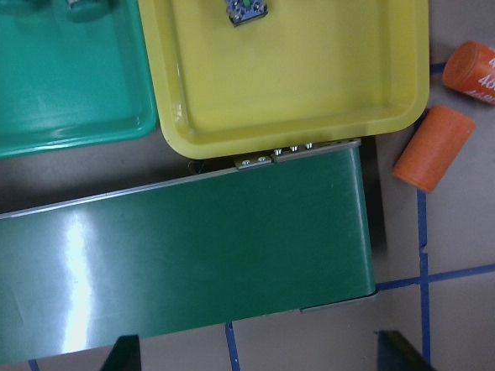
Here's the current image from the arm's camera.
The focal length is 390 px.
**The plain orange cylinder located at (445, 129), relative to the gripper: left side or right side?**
Pretty sure it's right.

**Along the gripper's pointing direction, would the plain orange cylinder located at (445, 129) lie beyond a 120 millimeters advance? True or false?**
true

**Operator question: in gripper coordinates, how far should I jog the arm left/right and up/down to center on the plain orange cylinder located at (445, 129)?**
Move 207 millimeters right and 104 millimeters up.

